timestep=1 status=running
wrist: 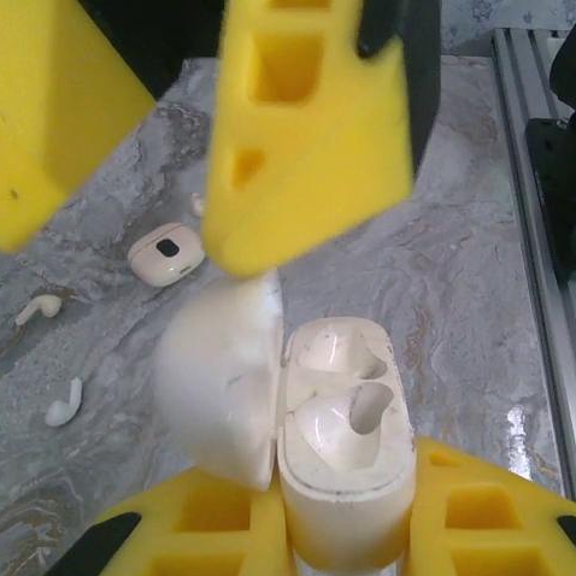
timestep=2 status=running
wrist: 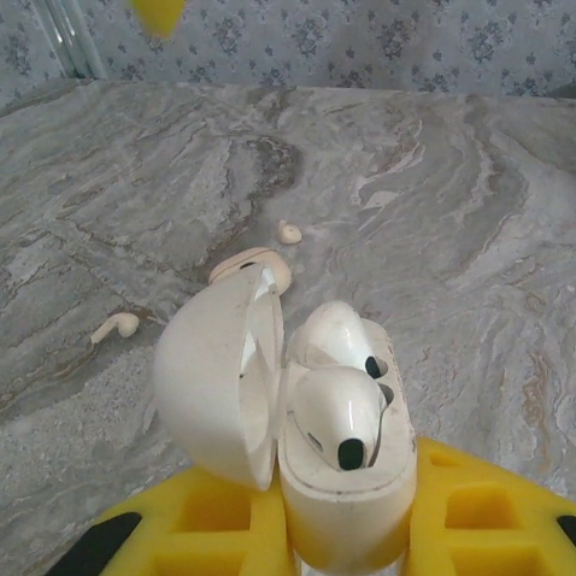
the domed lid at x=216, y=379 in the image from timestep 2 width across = 1.7 cm
